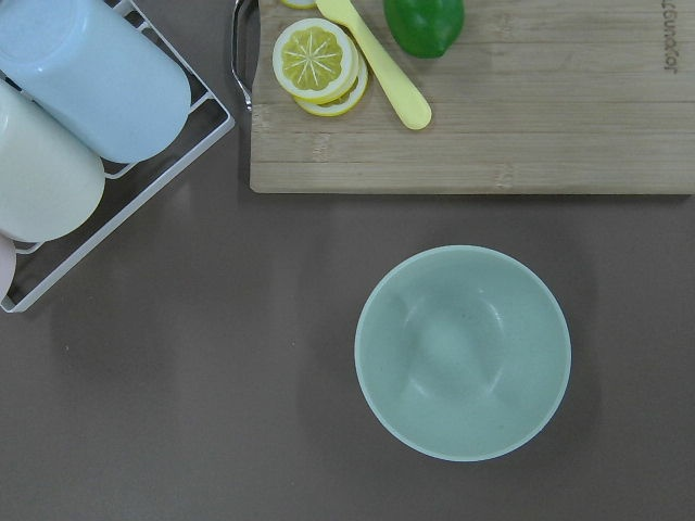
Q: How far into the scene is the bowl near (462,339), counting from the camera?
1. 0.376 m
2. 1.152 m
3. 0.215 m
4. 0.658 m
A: 1.
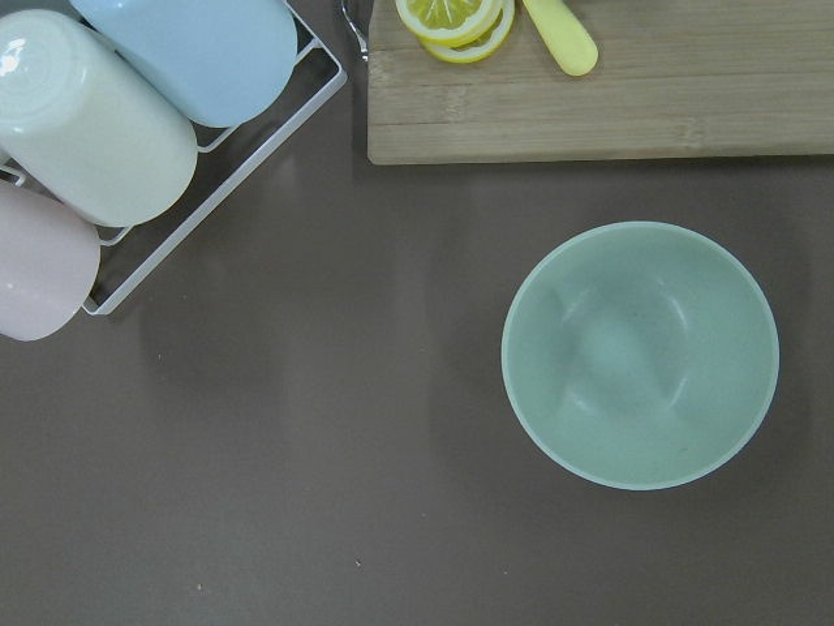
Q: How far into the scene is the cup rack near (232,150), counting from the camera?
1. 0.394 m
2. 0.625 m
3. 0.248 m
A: 1.
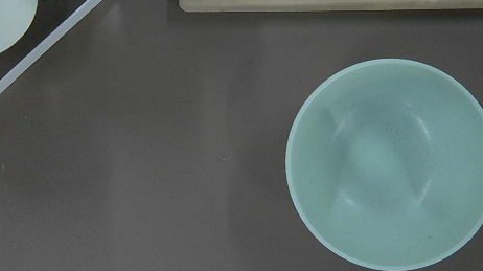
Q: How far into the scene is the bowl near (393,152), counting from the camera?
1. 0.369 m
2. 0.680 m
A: 1.
